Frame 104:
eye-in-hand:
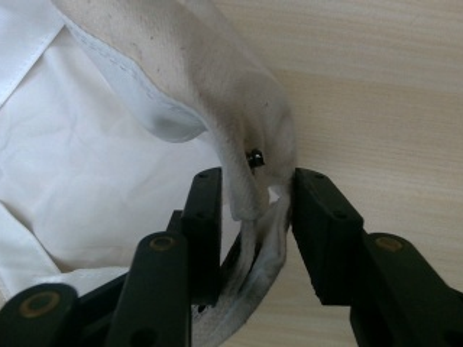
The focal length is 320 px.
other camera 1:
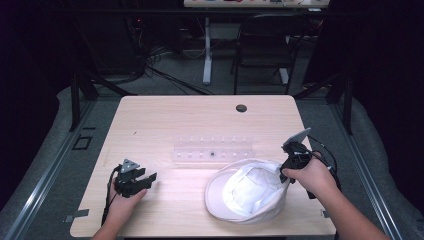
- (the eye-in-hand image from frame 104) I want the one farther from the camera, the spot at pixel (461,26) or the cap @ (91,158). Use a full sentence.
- Between the spot at pixel (461,26) and the cap @ (91,158), the more distant from the lens is the cap @ (91,158).
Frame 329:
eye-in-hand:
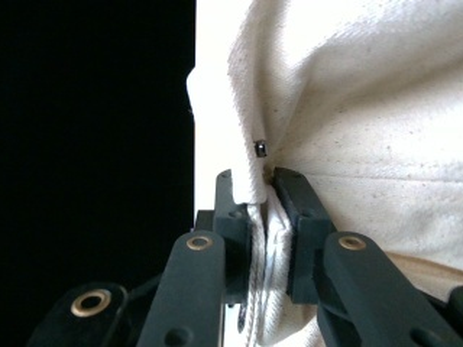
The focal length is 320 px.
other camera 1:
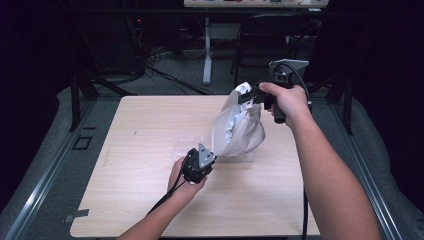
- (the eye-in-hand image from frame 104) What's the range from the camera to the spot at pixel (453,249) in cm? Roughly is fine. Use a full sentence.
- Looking through the camera, the spot at pixel (453,249) is about 18 centimetres away.
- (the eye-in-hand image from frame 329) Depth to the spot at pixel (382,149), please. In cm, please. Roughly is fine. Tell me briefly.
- The depth of the spot at pixel (382,149) is 17 centimetres.
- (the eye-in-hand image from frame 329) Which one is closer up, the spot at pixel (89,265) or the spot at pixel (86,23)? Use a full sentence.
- Checking the spot at pixel (89,265) against the spot at pixel (86,23), the one with less depth is the spot at pixel (86,23).
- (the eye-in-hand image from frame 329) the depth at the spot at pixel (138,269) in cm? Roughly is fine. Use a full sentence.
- From where the picture was taken, the spot at pixel (138,269) is about 115 centimetres away.
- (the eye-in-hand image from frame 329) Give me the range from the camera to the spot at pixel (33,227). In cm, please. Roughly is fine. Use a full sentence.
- The camera depth at the spot at pixel (33,227) is 101 centimetres.
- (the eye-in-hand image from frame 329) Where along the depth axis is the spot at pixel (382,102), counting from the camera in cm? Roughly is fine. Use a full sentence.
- Looking through the camera, the spot at pixel (382,102) is about 17 centimetres away.
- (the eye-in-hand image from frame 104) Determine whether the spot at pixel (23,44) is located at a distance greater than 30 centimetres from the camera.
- no
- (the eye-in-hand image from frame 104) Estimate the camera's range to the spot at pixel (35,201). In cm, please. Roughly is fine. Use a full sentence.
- By my estimate, the spot at pixel (35,201) is 19 centimetres from the camera.
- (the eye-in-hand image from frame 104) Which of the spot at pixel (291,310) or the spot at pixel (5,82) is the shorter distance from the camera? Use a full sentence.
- In the comparison between the spot at pixel (291,310) and the spot at pixel (5,82), the closer to the camera is the spot at pixel (5,82).
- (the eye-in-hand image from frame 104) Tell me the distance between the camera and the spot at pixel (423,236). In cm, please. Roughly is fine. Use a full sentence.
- Seen from the camera, the spot at pixel (423,236) lies at a depth of 18 centimetres.
